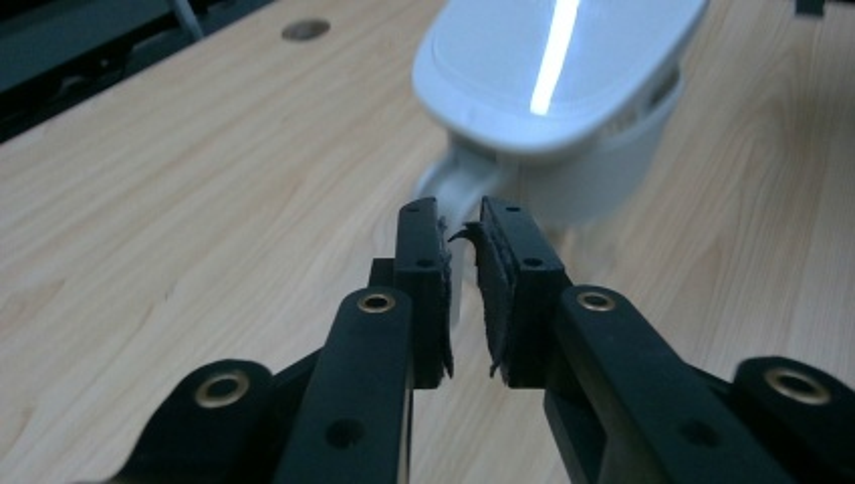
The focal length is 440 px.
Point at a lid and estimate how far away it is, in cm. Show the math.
Pixel: (533, 67)
Opposite edges: (414, 76), (656, 76)
Span in pixels = 656 - 414 = 242 px
Physical span ~ 7.2 cm
Distance = focal length * physical span / span in pixels = 440 * 7.2 / 242 = 13.1 cm
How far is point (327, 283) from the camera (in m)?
0.236
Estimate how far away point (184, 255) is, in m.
0.256
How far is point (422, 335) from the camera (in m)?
0.085
